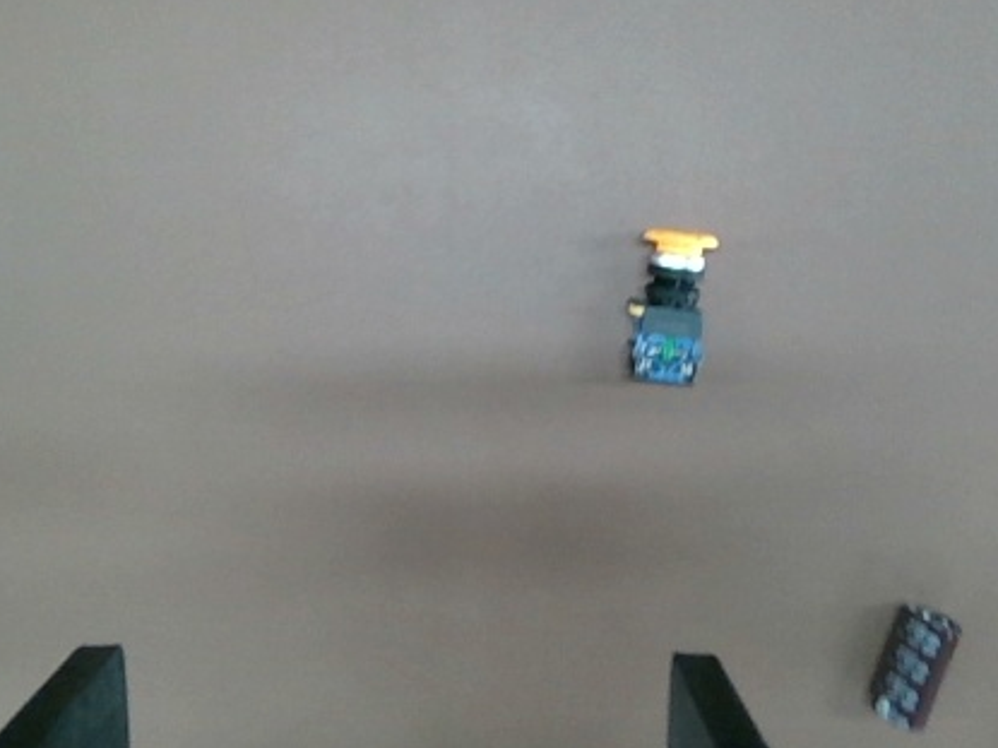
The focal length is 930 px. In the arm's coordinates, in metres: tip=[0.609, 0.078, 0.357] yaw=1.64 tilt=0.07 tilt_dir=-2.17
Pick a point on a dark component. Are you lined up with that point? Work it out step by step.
Dark component: at (919, 665)
Going straight down, the gripper lands at: (479, 399)
Gap right in the picture ~ 0.239 m
Gap up in the picture ~ -0.144 m
Picture right, in the arm's axes = (cos(yaw), sin(yaw)) = (cos(1.64), sin(1.64)) = (-0.069, 0.998)
Picture up, in the arm's axes = (-sin(yaw), cos(yaw)) = (-0.998, -0.069)
Move = gap right * picture right + gap up * picture up = 0.239 * (-0.069, 0.998) + (-0.144) * (-0.998, -0.069) = (0.127, 0.248) m
New position = tip + move = (0.609, 0.078) + (0.127, 0.248) = (0.736, 0.326) m
Distance to move = sqrt(0.127**2 + 0.248**2) = 0.279 m
Lined up (within 0.02 m)? 0.279 >= 0.02, so no
